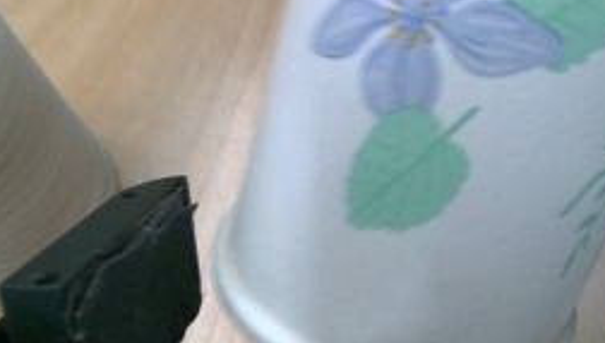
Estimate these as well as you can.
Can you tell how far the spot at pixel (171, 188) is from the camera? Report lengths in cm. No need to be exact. Maybe 10 centimetres.
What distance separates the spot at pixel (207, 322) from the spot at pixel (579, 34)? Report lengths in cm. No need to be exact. 16 centimetres or so.
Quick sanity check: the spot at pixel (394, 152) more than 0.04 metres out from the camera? yep
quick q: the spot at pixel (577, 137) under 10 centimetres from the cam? yep
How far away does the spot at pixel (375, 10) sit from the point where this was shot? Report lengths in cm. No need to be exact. It's roughly 7 centimetres from the lens.
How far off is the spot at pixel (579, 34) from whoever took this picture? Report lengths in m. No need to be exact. The camera is 0.06 metres from the spot at pixel (579, 34).
